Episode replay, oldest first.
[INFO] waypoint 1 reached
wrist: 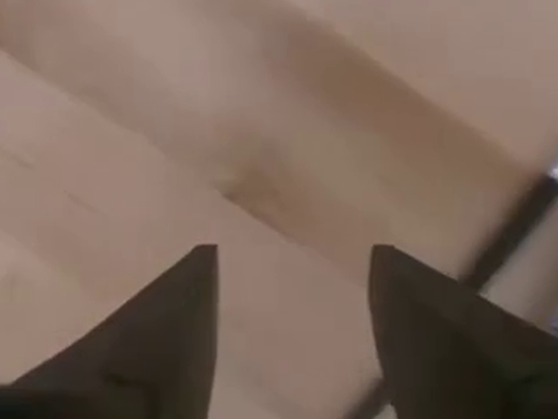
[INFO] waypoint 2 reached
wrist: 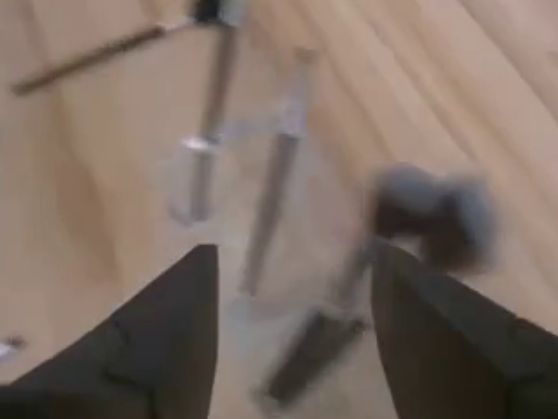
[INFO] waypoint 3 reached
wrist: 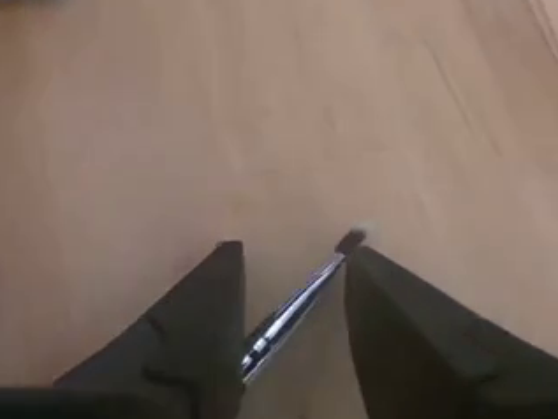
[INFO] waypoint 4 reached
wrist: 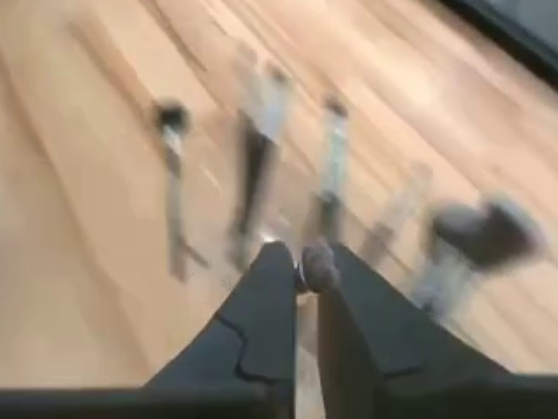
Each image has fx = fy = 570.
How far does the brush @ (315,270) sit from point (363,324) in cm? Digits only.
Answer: 2.2
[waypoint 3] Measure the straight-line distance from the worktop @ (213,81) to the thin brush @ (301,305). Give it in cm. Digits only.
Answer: 4.5
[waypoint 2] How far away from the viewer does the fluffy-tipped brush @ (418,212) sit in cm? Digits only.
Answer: 19.1
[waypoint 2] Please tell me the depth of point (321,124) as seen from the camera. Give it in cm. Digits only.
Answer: 33.7
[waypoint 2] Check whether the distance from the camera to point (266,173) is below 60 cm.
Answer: yes
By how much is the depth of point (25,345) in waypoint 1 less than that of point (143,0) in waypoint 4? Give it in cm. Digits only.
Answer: 35.1
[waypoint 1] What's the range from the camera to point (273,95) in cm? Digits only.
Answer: 14.8
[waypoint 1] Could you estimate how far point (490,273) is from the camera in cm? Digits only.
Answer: 15.6
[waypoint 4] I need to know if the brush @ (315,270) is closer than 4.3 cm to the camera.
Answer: no
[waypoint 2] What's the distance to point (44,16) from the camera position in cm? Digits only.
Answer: 37.8
